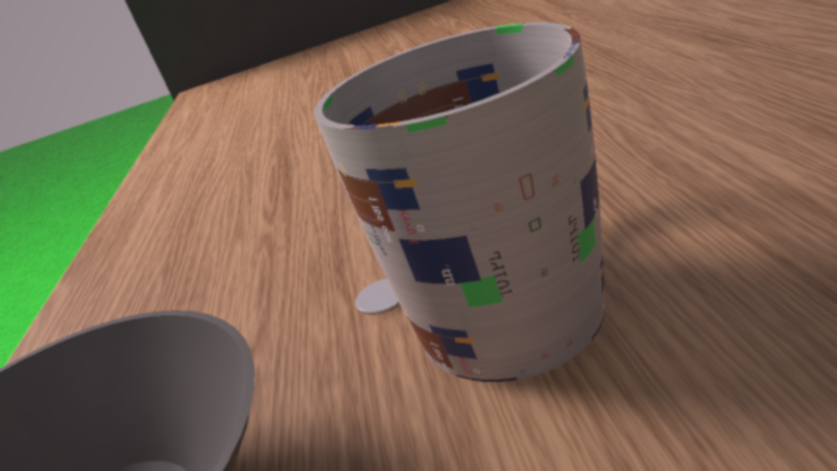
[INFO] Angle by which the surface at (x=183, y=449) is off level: 47°
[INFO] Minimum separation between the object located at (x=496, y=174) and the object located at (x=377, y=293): 1.6 centimetres
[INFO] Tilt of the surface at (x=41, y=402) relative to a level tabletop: 52°
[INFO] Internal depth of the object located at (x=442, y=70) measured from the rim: 10.0 centimetres
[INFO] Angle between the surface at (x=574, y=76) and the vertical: 1°
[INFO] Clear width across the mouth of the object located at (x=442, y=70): 8.3 centimetres
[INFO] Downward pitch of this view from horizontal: 28°
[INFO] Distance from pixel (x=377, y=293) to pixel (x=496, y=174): 12.9 centimetres
